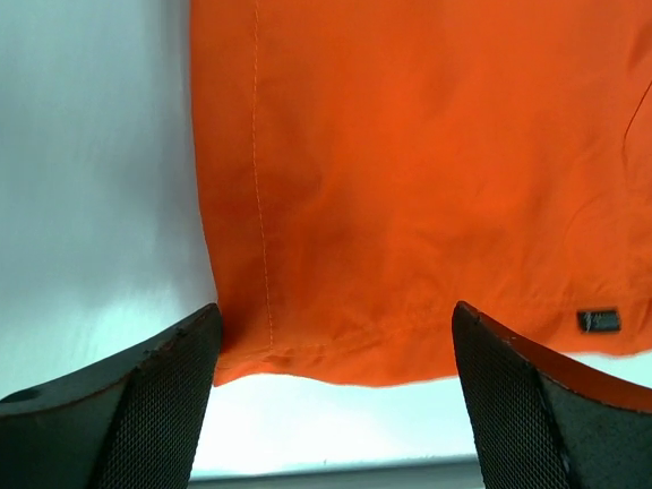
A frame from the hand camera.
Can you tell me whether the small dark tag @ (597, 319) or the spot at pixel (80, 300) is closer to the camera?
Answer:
The spot at pixel (80, 300).
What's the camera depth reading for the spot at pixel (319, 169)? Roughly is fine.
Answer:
About 7 in from the camera.
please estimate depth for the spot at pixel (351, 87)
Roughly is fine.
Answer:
The camera is 6 in from the spot at pixel (351, 87).
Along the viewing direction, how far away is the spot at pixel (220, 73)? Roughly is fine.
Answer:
Depth: 6 in.
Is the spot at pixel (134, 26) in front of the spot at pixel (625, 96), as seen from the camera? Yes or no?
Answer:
yes
